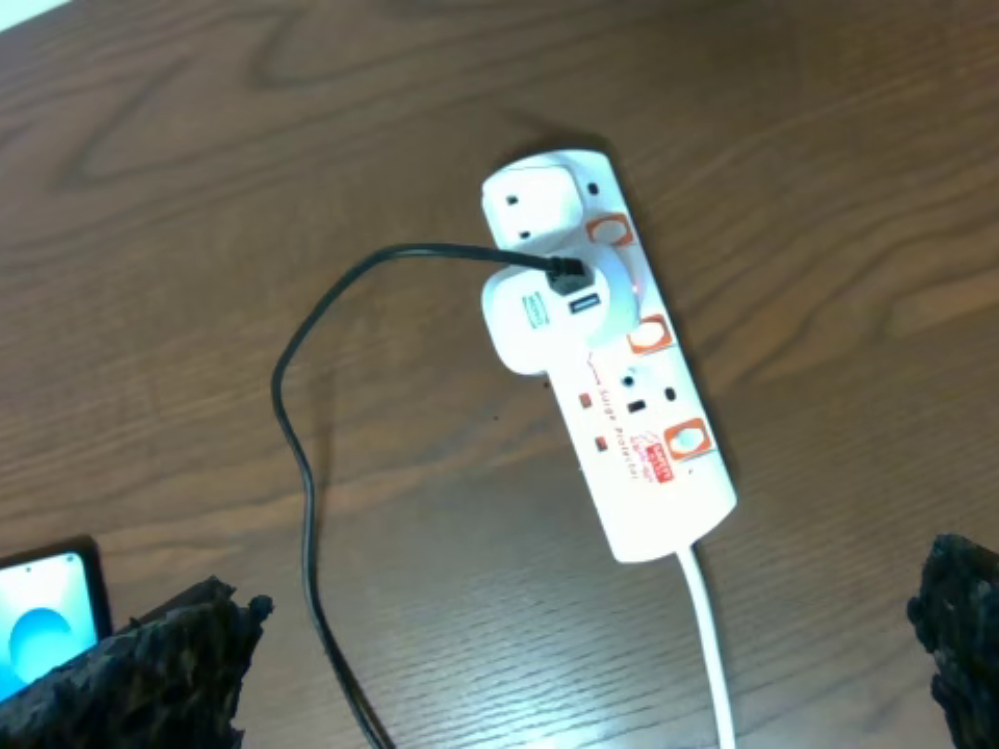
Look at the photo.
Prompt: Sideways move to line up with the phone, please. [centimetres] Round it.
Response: left: 29 cm

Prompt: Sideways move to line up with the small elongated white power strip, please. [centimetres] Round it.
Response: right: 1 cm

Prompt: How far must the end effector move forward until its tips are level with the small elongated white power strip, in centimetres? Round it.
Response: 21 cm

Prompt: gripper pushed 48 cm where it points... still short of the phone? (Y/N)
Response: N

